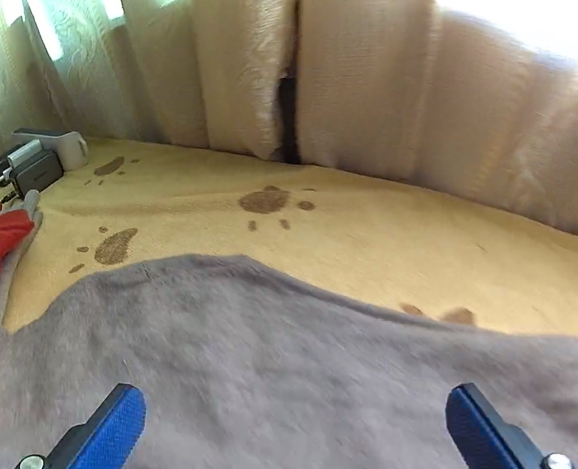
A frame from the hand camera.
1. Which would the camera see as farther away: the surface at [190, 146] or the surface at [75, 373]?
surface at [190, 146]
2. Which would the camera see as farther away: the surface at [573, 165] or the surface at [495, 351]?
surface at [573, 165]
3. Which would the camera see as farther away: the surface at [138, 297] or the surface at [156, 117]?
surface at [156, 117]
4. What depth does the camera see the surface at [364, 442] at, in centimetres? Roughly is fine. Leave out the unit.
13
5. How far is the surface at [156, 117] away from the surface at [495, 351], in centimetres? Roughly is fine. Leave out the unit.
40
